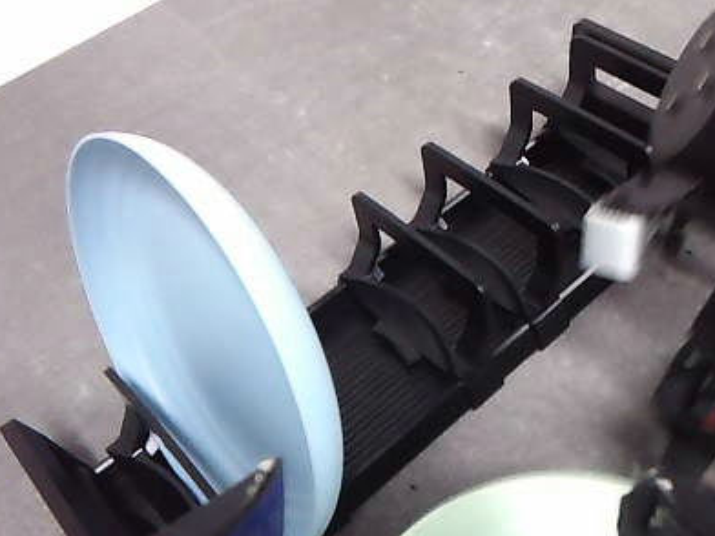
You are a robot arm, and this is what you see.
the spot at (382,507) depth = 16.3 inches
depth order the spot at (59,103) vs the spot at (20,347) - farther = The spot at (59,103)
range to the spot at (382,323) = 18.5 inches
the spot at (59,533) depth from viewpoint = 17.7 inches
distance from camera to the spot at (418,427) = 16.5 inches
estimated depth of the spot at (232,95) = 26.3 inches
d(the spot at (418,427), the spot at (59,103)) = 17.5 inches
